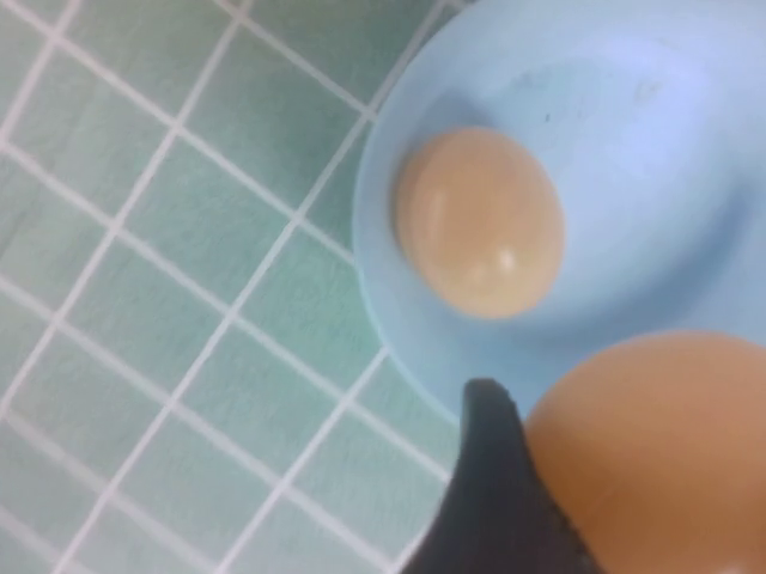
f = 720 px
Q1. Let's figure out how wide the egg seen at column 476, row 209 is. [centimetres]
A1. about 4.2 cm

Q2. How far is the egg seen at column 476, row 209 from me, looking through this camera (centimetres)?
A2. about 18.2 cm

